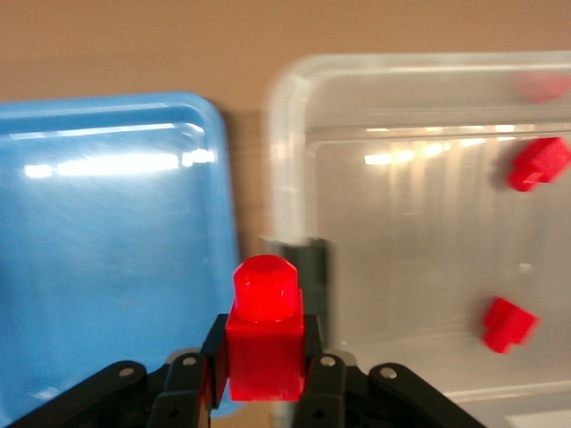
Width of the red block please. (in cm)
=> About 3.2 cm
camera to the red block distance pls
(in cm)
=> About 13.7 cm
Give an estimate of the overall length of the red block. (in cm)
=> About 6.0 cm
